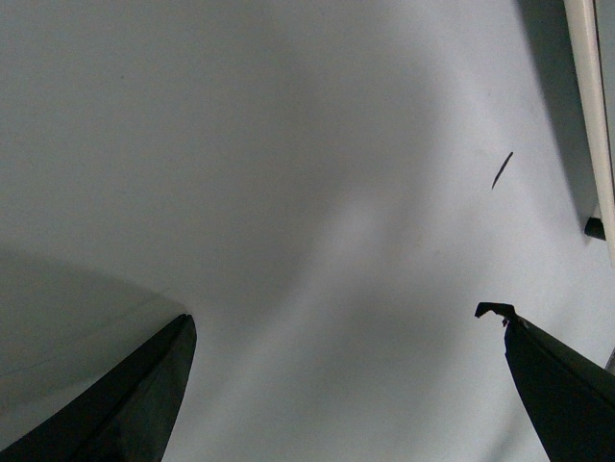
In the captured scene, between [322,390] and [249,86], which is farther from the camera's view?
[322,390]

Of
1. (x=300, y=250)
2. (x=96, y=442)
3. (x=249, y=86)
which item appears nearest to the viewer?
(x=96, y=442)

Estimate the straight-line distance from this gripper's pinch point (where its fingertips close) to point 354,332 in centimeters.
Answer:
4.8

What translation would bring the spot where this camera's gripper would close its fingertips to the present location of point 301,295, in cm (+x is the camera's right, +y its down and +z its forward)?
(-1.1, -0.3, 2.0)

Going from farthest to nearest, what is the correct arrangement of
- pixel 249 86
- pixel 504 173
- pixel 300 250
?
1. pixel 504 173
2. pixel 300 250
3. pixel 249 86

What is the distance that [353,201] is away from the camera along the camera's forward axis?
125 mm

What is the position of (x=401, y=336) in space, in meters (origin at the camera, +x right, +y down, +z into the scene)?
(0.042, 0.044, 0.170)

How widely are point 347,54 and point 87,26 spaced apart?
0.07 metres

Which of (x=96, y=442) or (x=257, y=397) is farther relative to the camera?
(x=257, y=397)

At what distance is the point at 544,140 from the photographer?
21.0cm

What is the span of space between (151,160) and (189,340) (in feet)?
0.14

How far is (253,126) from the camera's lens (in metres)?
0.10

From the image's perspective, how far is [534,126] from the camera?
198 millimetres

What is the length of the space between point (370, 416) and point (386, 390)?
1.4 cm

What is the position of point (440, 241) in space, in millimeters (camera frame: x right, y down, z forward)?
(59, 2, 168)

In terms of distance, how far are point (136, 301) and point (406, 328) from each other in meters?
0.12

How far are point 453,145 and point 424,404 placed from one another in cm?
13.7

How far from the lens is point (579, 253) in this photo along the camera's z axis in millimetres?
328

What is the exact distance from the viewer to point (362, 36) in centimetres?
10.9

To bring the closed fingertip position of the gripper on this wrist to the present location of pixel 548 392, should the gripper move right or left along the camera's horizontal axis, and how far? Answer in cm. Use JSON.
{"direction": "right", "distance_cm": 4.3}

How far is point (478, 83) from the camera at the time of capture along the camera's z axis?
0.15 metres

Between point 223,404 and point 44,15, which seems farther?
point 223,404

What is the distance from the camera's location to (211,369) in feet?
0.35

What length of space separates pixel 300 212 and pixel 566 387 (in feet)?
0.25

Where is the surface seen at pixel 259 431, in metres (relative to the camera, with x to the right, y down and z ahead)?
(-0.016, 0.064, 0.126)

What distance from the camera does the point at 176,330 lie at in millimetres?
87

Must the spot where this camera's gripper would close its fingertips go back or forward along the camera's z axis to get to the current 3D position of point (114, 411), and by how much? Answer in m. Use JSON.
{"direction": "back", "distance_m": 0.035}
